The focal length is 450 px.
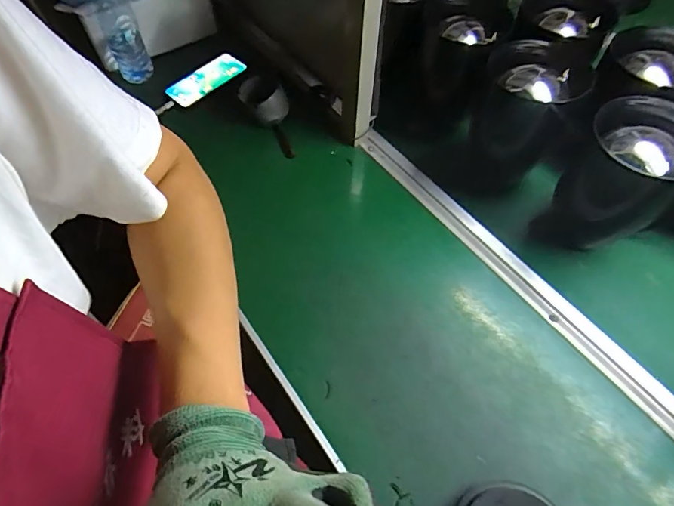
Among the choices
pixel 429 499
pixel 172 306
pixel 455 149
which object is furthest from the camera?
pixel 455 149

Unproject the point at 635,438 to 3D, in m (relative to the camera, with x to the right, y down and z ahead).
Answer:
(0.340, 0.213, 0.550)

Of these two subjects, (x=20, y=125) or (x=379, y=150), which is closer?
(x=20, y=125)

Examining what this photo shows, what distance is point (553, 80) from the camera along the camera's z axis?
2.066 feet

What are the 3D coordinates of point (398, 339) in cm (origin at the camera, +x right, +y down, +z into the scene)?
(8.0, 11.4, 60.3)

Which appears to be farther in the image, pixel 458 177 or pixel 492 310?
pixel 458 177

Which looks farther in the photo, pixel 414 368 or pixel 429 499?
pixel 414 368

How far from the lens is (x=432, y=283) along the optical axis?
2.100 ft

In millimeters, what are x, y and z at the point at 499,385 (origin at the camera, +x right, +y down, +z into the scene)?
(198, 163, 575)

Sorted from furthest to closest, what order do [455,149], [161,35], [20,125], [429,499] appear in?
1. [161,35]
2. [455,149]
3. [429,499]
4. [20,125]

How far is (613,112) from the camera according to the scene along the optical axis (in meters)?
0.583

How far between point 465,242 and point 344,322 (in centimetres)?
22.0

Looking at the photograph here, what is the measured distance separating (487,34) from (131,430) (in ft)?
2.342

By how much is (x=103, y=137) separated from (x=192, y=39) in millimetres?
794

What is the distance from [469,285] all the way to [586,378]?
0.176 metres

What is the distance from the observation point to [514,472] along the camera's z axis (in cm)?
52.3

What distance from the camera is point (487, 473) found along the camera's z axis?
0.519m

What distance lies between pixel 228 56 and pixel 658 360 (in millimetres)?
876

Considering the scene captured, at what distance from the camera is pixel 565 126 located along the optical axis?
2.068ft

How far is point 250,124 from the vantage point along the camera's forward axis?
792 millimetres

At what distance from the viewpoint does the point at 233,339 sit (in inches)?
11.48

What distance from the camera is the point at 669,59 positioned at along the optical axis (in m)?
0.624

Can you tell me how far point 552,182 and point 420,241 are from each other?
8.25 inches
